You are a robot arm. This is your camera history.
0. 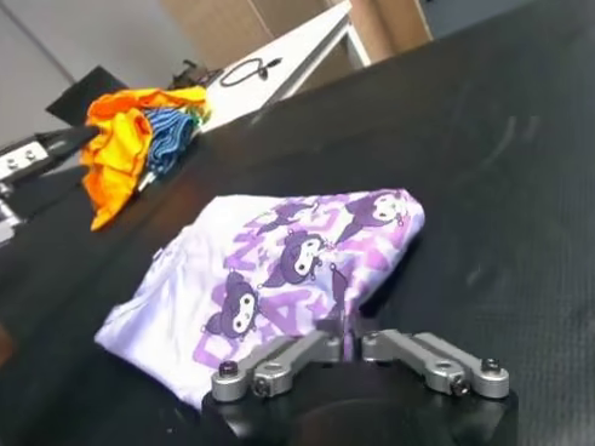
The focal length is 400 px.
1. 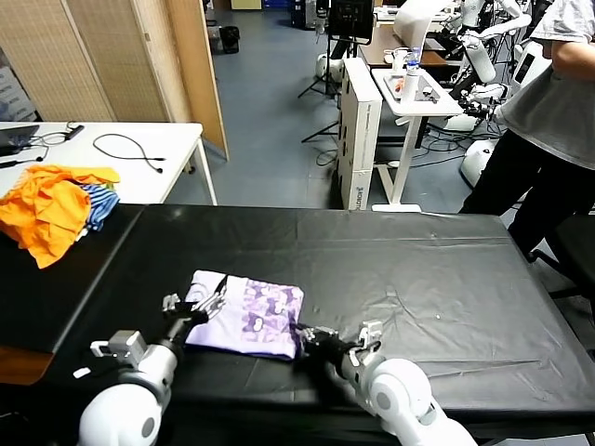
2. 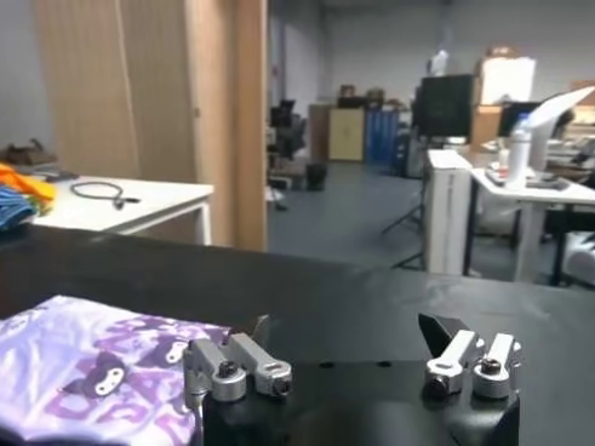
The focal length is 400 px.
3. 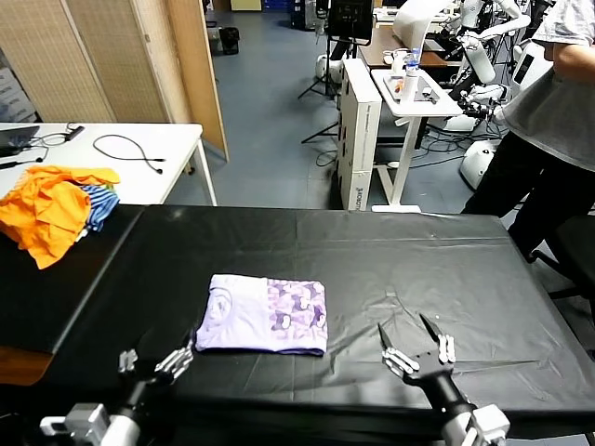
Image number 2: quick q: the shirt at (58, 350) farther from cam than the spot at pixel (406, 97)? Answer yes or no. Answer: No.
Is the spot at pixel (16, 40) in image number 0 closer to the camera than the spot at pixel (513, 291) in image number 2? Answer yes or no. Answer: No.
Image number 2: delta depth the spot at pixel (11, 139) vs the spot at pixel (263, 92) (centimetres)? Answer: 150.2 cm.
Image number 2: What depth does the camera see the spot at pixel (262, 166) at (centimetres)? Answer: 226.8 cm.
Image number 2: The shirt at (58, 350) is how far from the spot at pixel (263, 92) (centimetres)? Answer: 194.2 cm.
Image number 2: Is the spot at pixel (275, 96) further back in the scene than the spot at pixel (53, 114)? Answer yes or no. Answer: Yes.
